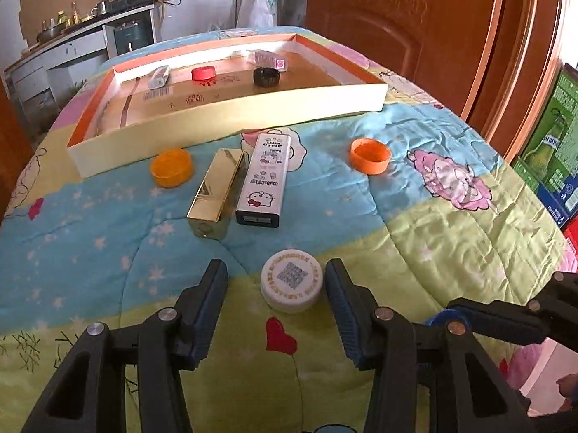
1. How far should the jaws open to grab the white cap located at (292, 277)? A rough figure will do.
3 centimeters
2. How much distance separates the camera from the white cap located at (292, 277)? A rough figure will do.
11 centimeters
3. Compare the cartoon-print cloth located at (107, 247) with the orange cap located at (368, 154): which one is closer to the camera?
the cartoon-print cloth
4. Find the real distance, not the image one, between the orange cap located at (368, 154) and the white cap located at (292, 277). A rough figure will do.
11 centimeters
